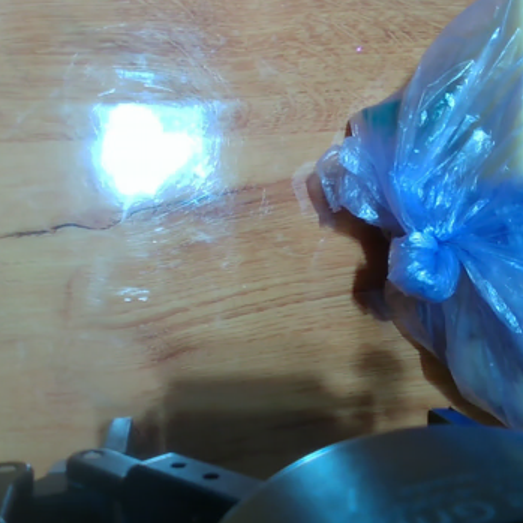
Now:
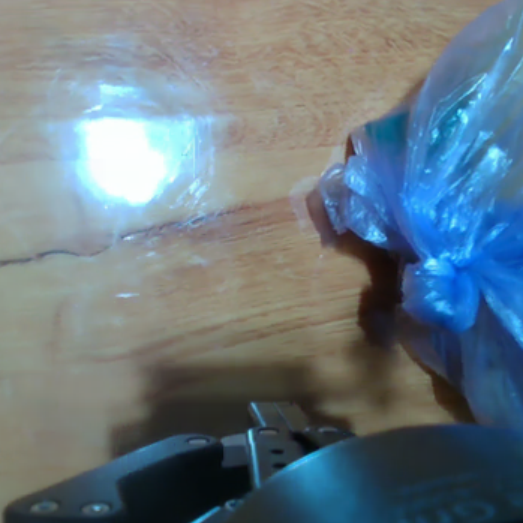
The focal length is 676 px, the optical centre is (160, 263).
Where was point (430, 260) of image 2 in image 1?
[415, 233]
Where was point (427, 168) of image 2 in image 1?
[416, 148]
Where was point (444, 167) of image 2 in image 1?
[432, 147]
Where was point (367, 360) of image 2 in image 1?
[361, 335]
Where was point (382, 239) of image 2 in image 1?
[374, 216]
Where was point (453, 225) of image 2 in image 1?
[438, 202]
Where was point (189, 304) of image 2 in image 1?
[193, 278]
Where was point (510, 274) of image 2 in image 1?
[488, 247]
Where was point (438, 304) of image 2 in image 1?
[419, 274]
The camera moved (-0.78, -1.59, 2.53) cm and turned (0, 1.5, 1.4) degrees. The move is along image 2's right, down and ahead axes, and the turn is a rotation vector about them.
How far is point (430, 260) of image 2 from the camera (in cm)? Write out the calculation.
Same point in image 1: (415, 233)
Lens distortion: small
Without the rotation = (415, 233) rotated by (0, -1.5, -1.4) degrees = (394, 227)
Parallax in x = 394 - 430 = -36 px
Pixels from centre = 394 - 160 = 234 px
Depth = (focal length * move right - pixels from centre * move ahead) / parallax = (676 * (-0.78) - 234 * 2.53) / (-36) = (-527.28 - 592.02) / (-36) = -1119.3 / (-36) = 31.1 cm
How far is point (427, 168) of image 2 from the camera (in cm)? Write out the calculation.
Same point in image 1: (416, 148)
Lens distortion: small
Without the rotation = (416, 148) rotated by (0, -1.5, -1.4) degrees = (393, 143)
Parallax in x = 393 - 427 = -34 px
Pixels from centre = 393 - 160 = 233 px
Depth = (focal length * move right - pixels from centre * move ahead) / parallax = (676 * (-0.78) - 233 * 2.53) / (-34) = (-527.28 - 589.49) / (-34) = -1116.77 / (-34) = 32.8 cm
